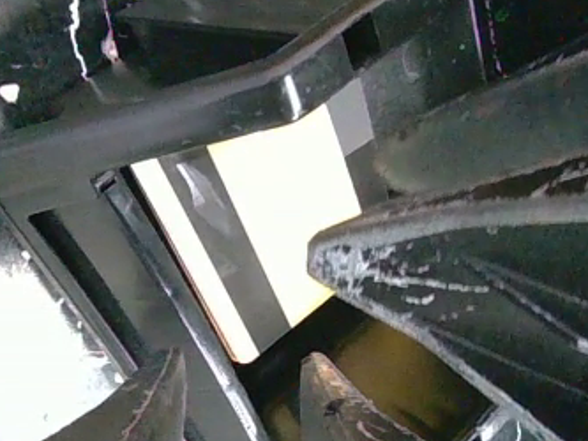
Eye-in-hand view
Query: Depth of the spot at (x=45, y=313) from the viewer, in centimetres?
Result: about 17.5 cm
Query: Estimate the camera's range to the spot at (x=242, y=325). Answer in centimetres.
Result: about 18.9 cm
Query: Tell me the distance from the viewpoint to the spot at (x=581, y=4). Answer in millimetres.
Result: about 253 mm
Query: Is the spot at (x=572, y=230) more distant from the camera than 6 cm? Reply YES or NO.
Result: YES
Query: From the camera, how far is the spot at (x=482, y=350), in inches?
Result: about 5.2 in
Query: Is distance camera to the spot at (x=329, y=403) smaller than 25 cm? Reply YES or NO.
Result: YES
